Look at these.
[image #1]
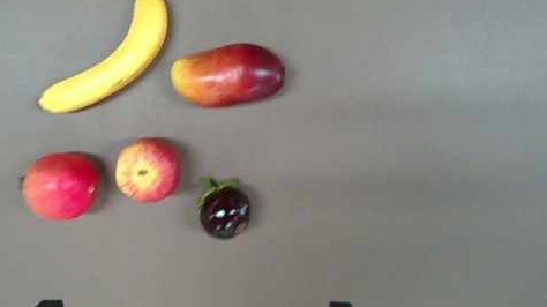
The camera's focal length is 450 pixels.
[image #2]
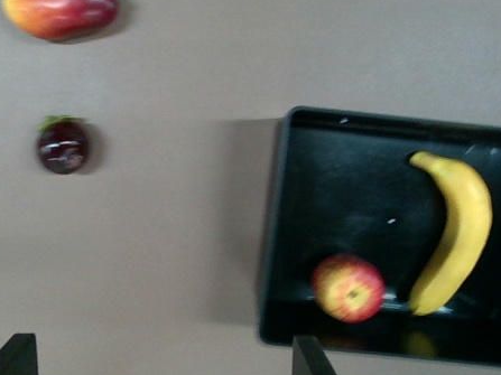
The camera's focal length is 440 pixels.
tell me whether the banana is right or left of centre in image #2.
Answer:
right
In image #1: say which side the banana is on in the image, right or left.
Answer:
left
